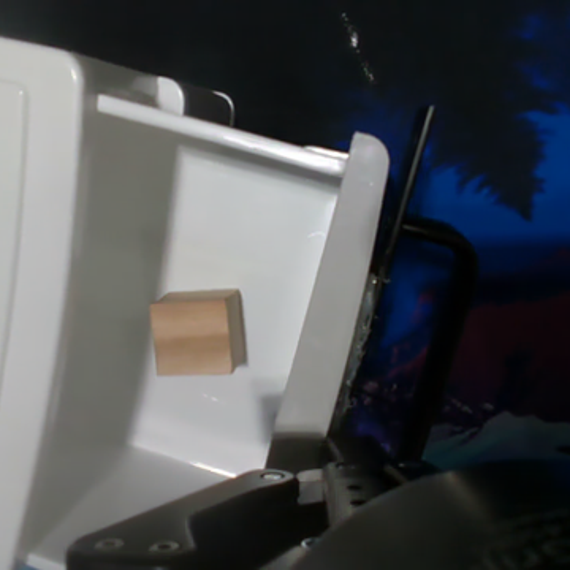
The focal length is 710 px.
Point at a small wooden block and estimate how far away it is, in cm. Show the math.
Position in the image: (197, 319)
Edge pixels: (153, 335), (243, 331)
Size in pixels = sqrt((243 - 153)^2 + (335 - 331)^2) = 90 px
Real size ≈ 3.7 cm
Distance = focal length * real size / size in pixels = 710 * 3.7 / 90 = 29.2 cm
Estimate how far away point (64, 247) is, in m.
0.213
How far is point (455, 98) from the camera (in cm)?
35.9
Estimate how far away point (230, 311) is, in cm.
28.6
